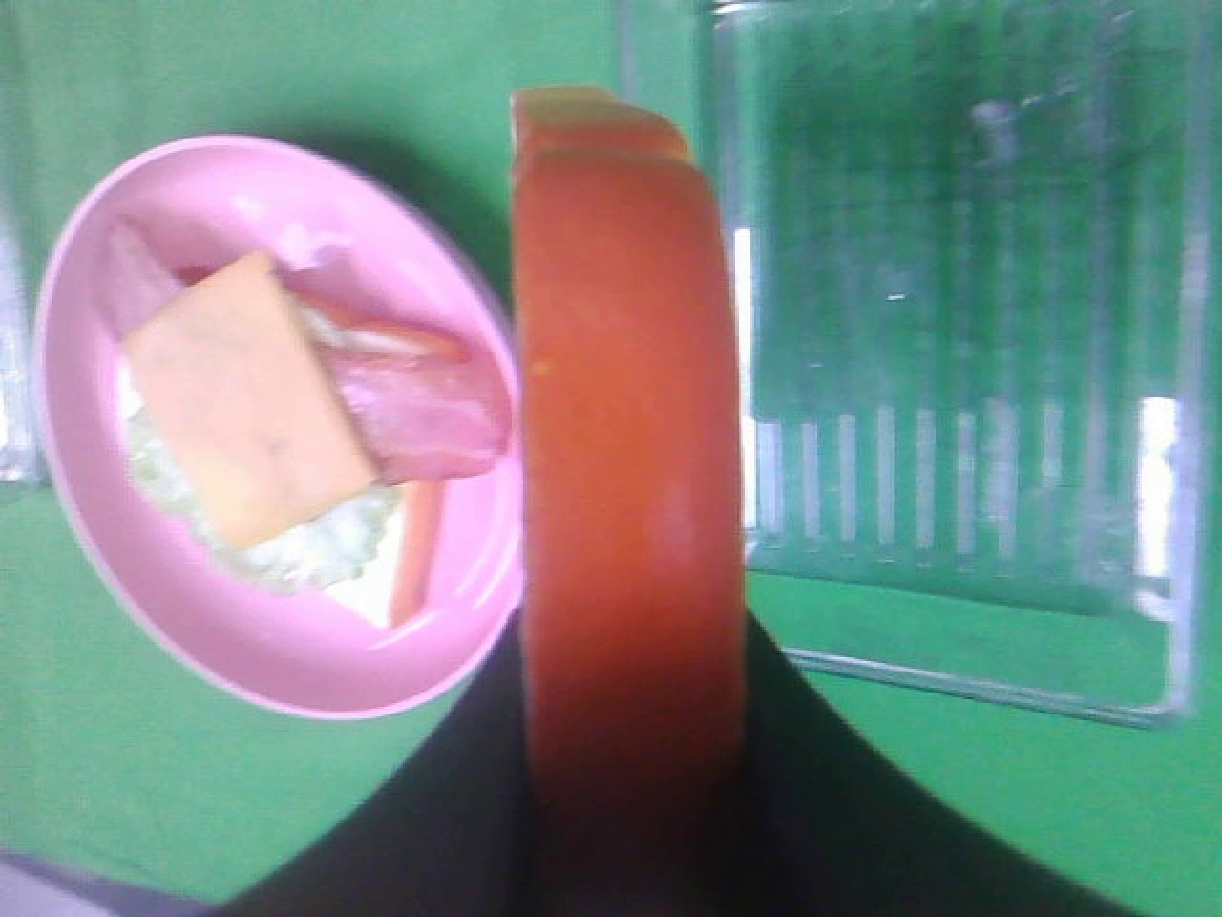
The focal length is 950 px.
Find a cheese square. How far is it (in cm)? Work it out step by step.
Pixel: (243, 405)
Opposite edges: (187, 288), (301, 521)
Size in pixels = √((301 - 187)² + (521 - 288)²) = 259 px
Physical size ≈ 8.8 cm
Depth = focal length · physical size / size in pixels = 950 · 8.8 / 259 = 32.3 cm
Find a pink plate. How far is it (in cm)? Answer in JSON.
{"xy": [214, 199], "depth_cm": 34.1}
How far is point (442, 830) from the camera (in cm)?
7.1
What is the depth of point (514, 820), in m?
0.07
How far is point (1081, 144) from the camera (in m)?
0.25
